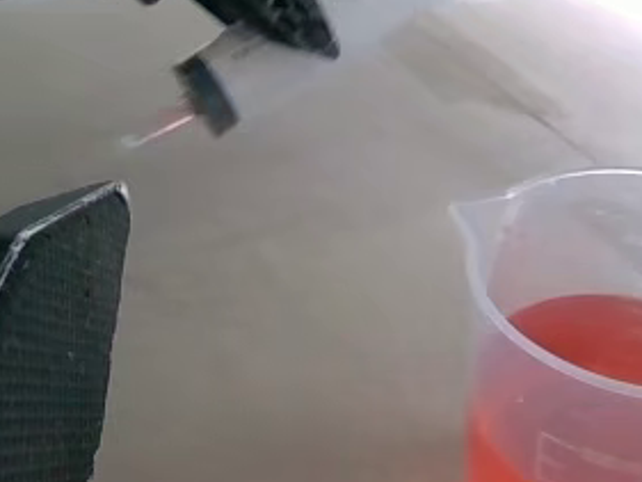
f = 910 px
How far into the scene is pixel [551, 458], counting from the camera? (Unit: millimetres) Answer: 237 millimetres.
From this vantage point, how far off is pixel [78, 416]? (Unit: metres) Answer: 0.086 metres.
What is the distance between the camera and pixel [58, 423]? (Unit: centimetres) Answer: 8.1 centimetres.
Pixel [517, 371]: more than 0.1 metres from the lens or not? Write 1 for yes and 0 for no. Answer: 1
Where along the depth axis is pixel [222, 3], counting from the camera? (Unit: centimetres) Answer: 36.0 centimetres.
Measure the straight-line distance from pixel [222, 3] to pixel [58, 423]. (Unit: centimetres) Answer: 30.1 centimetres.
